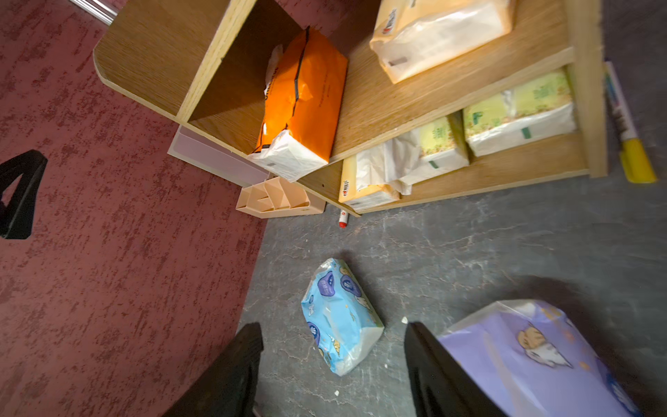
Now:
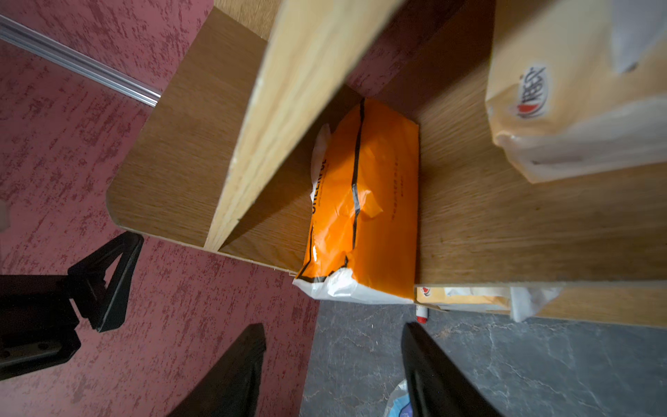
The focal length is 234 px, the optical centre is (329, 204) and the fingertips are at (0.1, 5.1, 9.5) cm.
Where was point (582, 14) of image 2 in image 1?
out of view
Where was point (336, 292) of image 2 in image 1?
[278, 147]
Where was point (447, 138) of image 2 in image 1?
[362, 67]
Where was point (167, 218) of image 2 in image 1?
[146, 85]
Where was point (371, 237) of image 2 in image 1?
[303, 112]
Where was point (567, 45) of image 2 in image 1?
out of view
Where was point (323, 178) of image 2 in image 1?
[275, 78]
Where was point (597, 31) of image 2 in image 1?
out of view
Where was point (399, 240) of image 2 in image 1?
[322, 123]
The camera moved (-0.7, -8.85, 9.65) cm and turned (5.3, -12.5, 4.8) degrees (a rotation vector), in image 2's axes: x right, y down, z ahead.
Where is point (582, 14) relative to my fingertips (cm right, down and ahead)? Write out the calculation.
In image 1: out of view, so can't triangulate
Depth by eye ≈ 8.8 cm
Right of the camera ≈ 9.6 cm
Down from the camera ≈ -6.7 cm
From the fingertips = (right, down, depth) - fingertips = (9.6, -6.7, 8.8) - (0.1, 5.1, 9.5) = (9.5, -11.8, -0.7) cm
Between the fingers? no
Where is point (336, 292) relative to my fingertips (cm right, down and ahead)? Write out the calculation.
In image 1: (278, 147)
Lens distortion: small, but non-square pixels can throw off triangulation
Depth by eye ≈ 16.8 cm
Right of the camera ≈ 0.5 cm
Down from the camera ≈ 5.9 cm
From the fingertips = (right, down, depth) - fingertips = (0.5, 5.9, 16.8) - (0.1, 5.1, 9.5) = (0.4, 0.8, 7.3) cm
Between the fingers? no
